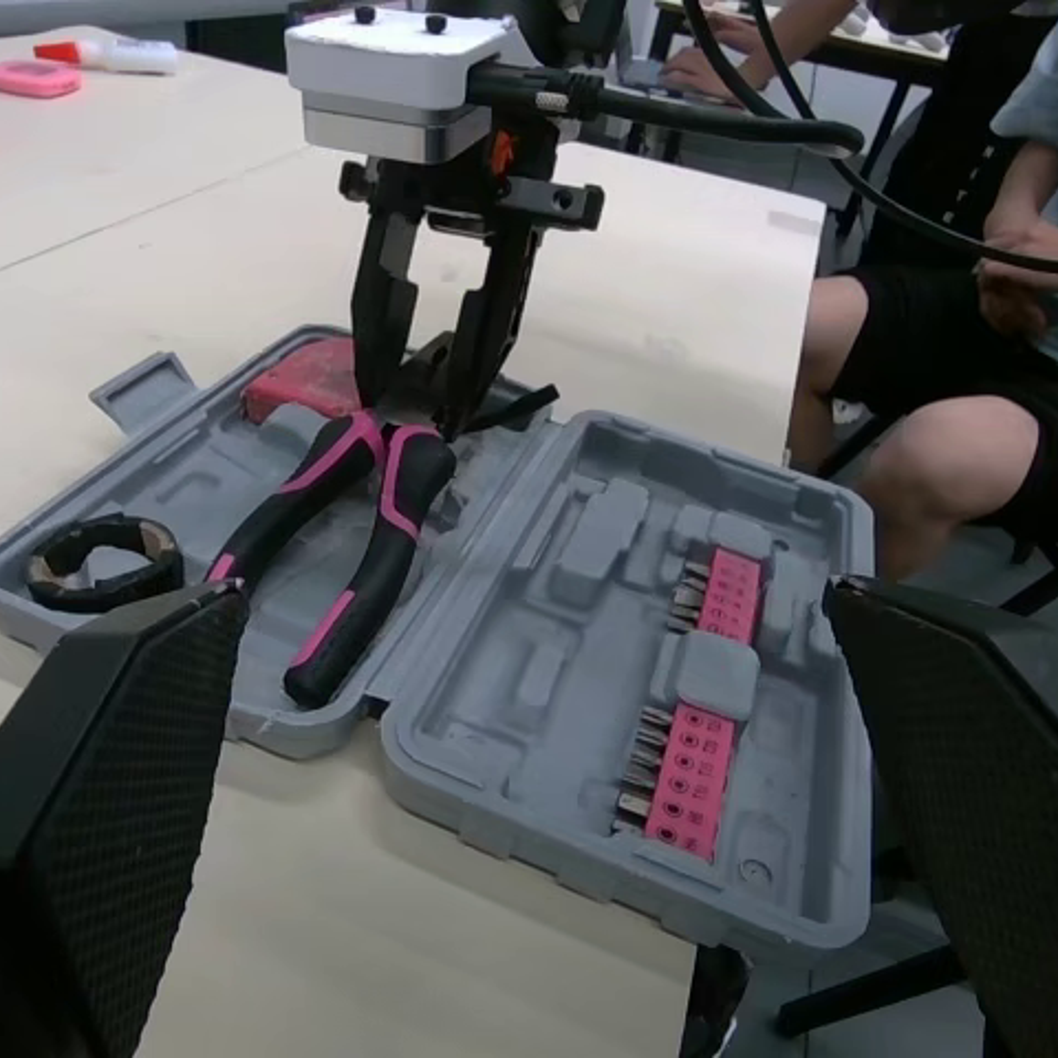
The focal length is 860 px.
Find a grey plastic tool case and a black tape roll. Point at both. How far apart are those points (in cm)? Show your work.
Grey plastic tool case: pixel (525, 649), depth ≈ 25.4 cm
Black tape roll: pixel (60, 556), depth ≈ 25.8 cm
Offset across the image ≈ 14.3 cm
Depth offset = 25.8 - 25.4 = 0.4 cm
Total distance = √(offset across the image² + depth offset²) = √(14.3² + 0.4²) = 14.3 cm
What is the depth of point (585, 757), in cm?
22.7
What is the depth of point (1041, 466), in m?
0.852
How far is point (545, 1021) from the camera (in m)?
0.183
